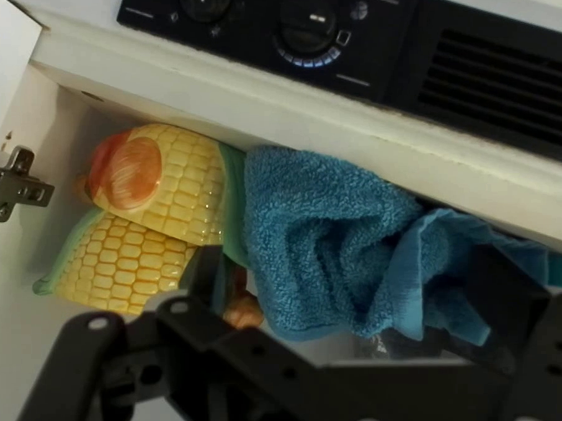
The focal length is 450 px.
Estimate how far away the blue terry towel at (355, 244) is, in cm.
23.8
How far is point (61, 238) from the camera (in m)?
0.353
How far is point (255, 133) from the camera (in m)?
0.240
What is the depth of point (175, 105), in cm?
24.7
